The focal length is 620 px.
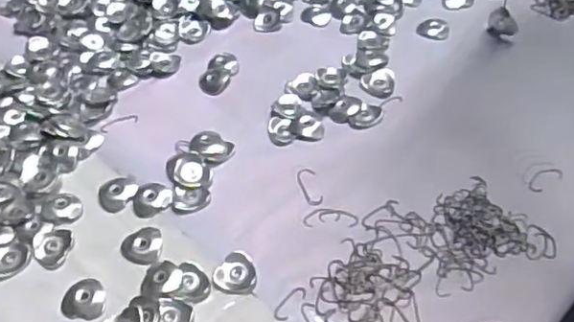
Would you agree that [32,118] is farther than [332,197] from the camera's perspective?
Yes

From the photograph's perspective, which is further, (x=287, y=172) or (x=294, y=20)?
(x=294, y=20)

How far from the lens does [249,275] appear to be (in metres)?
0.522

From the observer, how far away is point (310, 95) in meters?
0.653

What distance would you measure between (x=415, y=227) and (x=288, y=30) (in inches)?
11.85

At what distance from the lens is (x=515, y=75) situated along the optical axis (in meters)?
0.675

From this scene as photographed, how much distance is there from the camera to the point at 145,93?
2.195 ft

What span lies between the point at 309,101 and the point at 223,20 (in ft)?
0.567

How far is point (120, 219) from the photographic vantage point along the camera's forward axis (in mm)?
567

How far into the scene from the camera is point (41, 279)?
527 millimetres

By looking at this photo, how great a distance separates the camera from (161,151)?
613mm

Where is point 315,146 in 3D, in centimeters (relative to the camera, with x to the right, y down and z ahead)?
(2.8, -1.5, 61.4)

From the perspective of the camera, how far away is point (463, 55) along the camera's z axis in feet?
2.285

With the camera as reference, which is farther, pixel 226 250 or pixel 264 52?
pixel 264 52

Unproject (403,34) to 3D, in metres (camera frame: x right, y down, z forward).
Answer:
(0.136, -0.148, 0.720)

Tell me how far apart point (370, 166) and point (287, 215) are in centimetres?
10.0

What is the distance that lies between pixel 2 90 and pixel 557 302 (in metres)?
0.590

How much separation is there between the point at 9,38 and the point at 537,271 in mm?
626

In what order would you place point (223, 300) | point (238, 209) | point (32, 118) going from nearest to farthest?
1. point (223, 300)
2. point (238, 209)
3. point (32, 118)

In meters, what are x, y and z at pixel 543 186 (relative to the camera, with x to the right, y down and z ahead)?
(0.237, 0.023, 0.578)

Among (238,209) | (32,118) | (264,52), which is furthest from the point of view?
(264,52)

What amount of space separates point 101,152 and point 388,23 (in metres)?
0.361

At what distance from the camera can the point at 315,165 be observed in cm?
60.1
